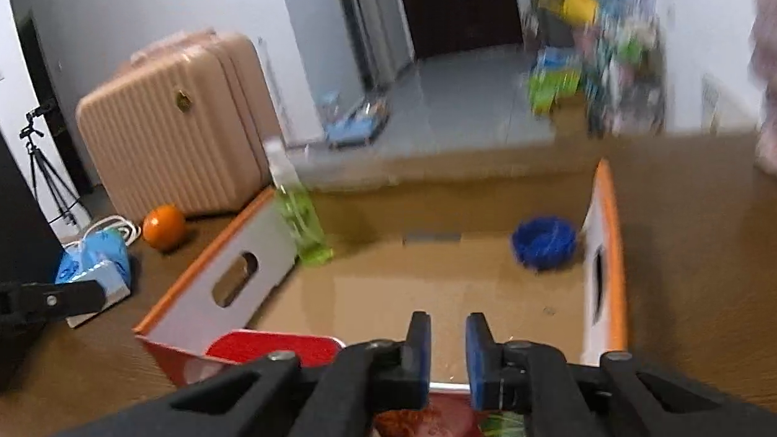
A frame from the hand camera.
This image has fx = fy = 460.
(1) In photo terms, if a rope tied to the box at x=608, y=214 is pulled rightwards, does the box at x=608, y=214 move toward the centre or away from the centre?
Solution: away from the centre
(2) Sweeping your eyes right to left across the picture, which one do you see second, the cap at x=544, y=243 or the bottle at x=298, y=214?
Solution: the bottle
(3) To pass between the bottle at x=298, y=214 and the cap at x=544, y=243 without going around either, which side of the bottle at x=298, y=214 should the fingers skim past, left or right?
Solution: right
